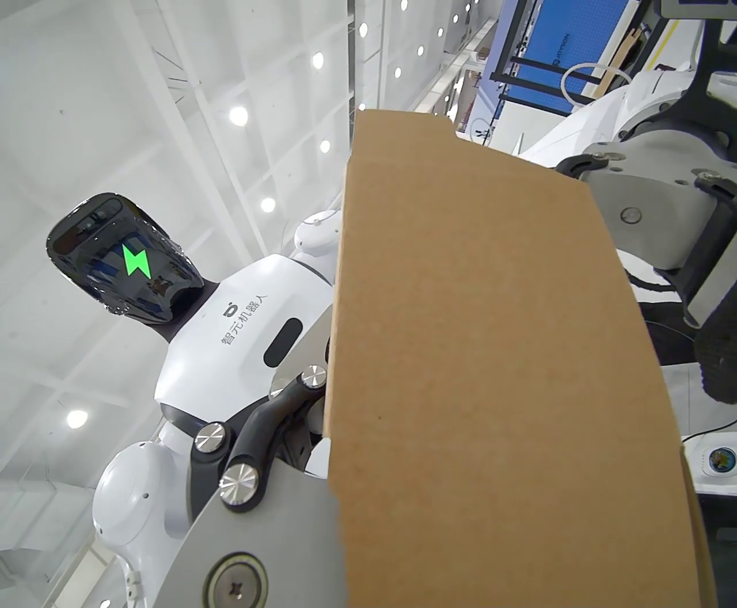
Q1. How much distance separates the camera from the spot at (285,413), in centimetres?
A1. 7.4 centimetres.

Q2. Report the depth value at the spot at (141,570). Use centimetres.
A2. 25.4 centimetres.

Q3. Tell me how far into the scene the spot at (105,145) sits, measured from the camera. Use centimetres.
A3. 279.9 centimetres.

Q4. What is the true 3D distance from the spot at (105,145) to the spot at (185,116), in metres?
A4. 0.910 metres.

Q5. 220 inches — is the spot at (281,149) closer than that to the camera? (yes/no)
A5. Yes.

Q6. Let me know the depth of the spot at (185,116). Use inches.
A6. 124.8 inches.

